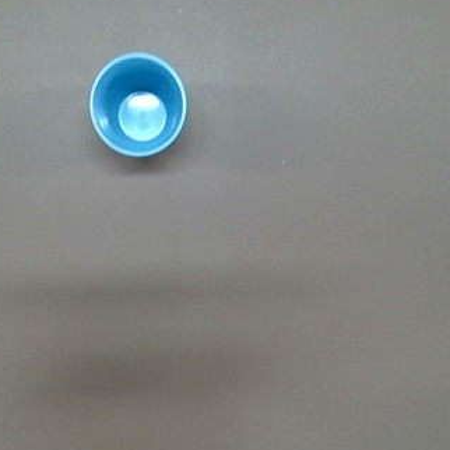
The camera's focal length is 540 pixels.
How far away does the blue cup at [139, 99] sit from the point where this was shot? 525mm
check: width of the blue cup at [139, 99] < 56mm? No
